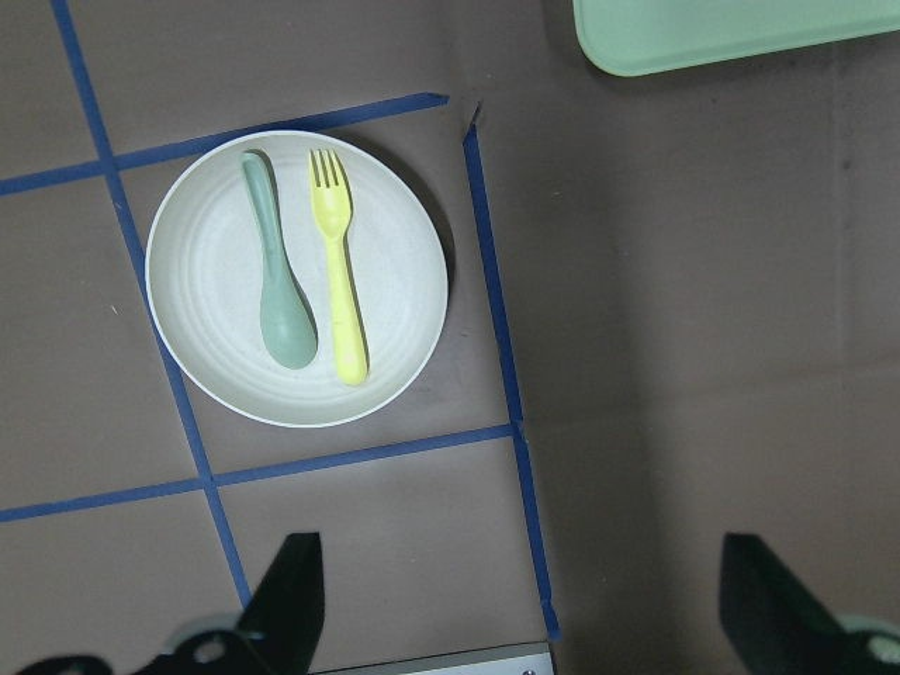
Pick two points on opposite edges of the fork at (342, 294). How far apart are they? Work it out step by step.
Actual span ≈ 16.1 cm
Endpoints: (325, 151), (354, 384)
Span in the image = √((354 - 325)² + (384 - 151)²) = 235 px
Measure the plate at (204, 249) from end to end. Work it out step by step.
Actual span ≈ 20.2 cm
Endpoints: (146, 279), (446, 279)
Span in the image = 446 - 146 = 300 px
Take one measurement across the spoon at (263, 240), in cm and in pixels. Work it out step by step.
Actual span ≈ 14.5 cm
Endpoints: (242, 164), (298, 367)
Span in the image = √((298 - 242)² + (367 - 164)²) = 211 px
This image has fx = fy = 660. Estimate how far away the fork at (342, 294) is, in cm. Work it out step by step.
Distance = focal length × actual span / span in the image = 660 × 16.1 / 235 = 45.2 cm
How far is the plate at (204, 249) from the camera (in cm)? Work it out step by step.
Distance = focal length × actual span / span in the image = 660 × 20.2 / 300 = 44.4 cm
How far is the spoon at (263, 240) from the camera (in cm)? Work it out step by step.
Distance = focal length × actual span / span in the image = 660 × 14.5 / 211 = 45.4 cm
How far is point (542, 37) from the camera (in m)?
0.419
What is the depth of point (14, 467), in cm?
50.6
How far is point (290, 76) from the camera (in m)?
0.428
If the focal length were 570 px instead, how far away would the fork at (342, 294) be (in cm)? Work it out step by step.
Distance = focal length × actual span / span in the image = 570 × 16.1 / 235 = 39.1 cm
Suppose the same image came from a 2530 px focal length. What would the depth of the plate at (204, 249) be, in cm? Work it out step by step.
Distance = focal length × actual span / span in the image = 2530 × 20.2 / 300 = 170.4 cm
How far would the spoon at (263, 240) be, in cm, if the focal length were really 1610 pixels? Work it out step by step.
Distance = focal length × actual span / span in the image = 1610 × 14.5 / 211 = 110.6 cm
